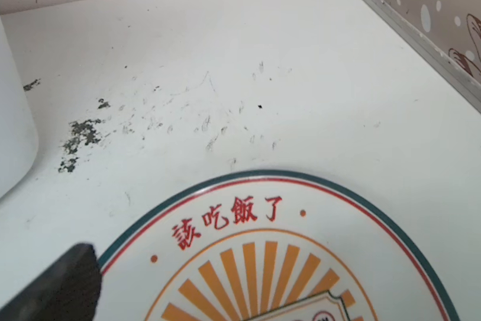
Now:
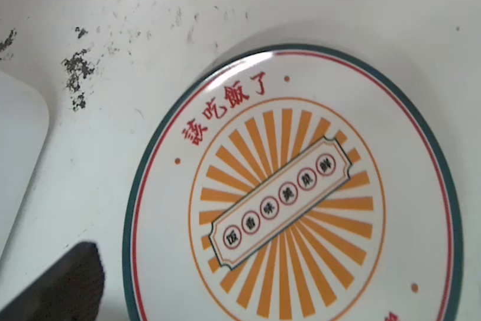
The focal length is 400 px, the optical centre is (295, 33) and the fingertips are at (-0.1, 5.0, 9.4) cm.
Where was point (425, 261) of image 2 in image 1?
out of view
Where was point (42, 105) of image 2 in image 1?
[33, 151]
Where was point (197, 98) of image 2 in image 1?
[202, 198]
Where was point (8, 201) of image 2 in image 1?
out of view
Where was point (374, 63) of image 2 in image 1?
[404, 227]
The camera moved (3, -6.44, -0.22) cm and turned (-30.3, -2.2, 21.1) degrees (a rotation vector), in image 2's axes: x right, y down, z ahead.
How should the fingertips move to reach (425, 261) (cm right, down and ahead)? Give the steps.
Match in image 1: out of view, so can't triangulate
Estimated depth ≈ 19.6 cm
Right of the camera ≈ 6.4 cm
Down from the camera ≈ 10.5 cm
From the fingertips = (right, down, depth) - fingertips = (6.4, 10.5, 19.6) - (-0.1, 5.0, 9.4) = (6.5, 5.5, 10.2) cm
Is that point where the fingertips would close? no
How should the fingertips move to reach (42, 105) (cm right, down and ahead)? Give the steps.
Match in image 1: (33, 151)
Lens distortion: small
Corrected for the turn = (33, 151) rotated by (30.3, 2.2, -21.1) degrees = (88, 16)
Shift in y = 16 - 105 = -89 px
Pixels from centre = 16 - 33 = -17 px
Depth = (focal length × move down - pixels from centre × move ahead) / shift = (400 × (-6.44) - (-17) × (-0.22)) / (-89) = (-2576 - 3.74) / (-89) = -2579.74 / (-89) = 29.0 cm
Right of the camera ≈ -18.4 cm
Down from the camera ≈ 4.9 cm
From the fingertips = (right, down, depth) - fingertips = (-18.4, 4.9, 29.0) - (-0.1, 5.0, 9.4) = (-18.3, -0.1, 19.6) cm
Is that point where the fingertips would close? no
